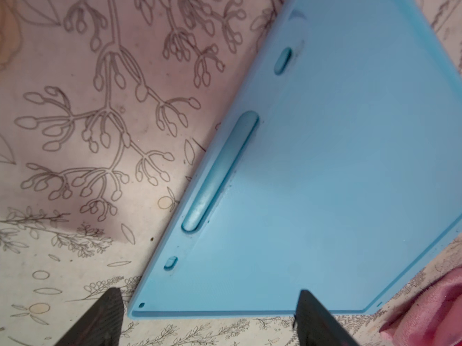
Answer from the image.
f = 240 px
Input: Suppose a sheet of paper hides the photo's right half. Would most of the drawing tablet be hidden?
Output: yes
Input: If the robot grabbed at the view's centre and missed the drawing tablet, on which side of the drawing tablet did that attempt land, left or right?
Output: left
